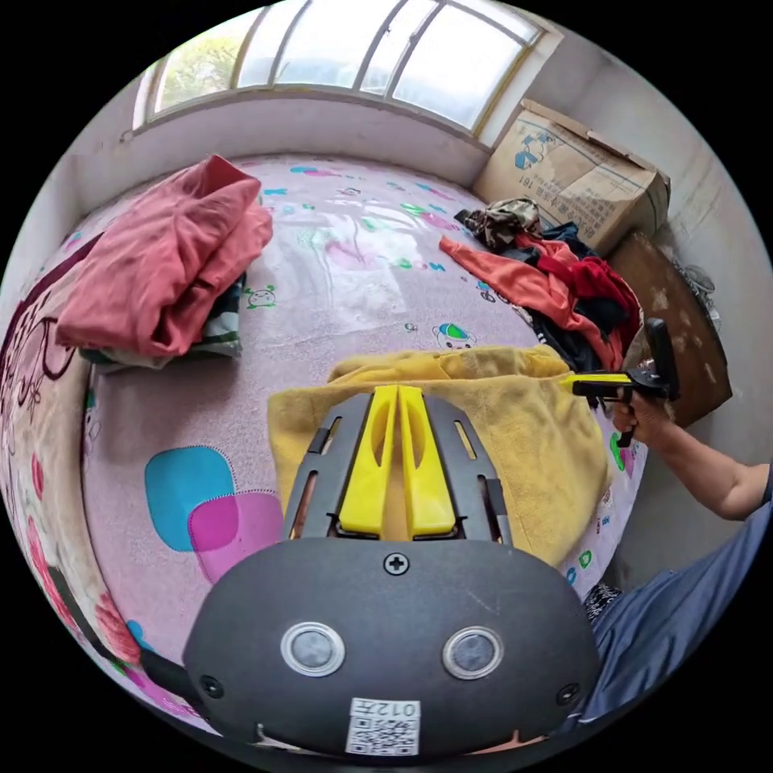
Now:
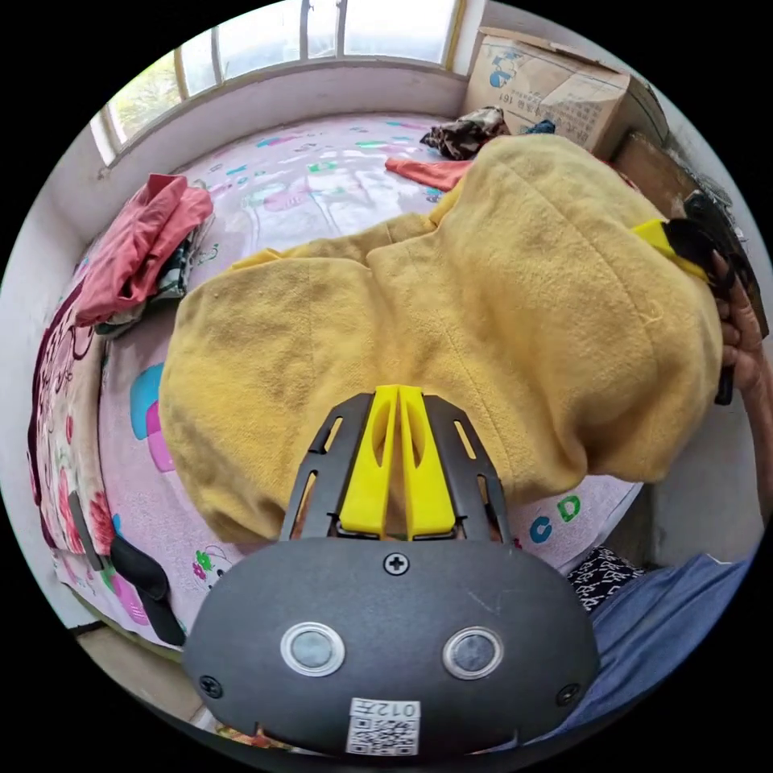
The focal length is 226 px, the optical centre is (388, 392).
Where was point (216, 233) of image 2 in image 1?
[266, 270]
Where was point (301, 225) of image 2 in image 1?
[380, 298]
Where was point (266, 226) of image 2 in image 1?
[336, 284]
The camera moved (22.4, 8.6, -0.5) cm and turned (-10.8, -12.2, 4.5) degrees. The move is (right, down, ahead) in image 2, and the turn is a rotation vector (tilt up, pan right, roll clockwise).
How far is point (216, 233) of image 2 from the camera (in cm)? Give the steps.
Same point in image 1: (266, 270)
Lens distortion: too large to triangulate
Estimated depth ≈ 35.5 cm
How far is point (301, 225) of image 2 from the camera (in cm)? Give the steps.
Same point in image 1: (380, 298)
Lens distortion: too large to triangulate
Estimated depth ≈ 36.3 cm
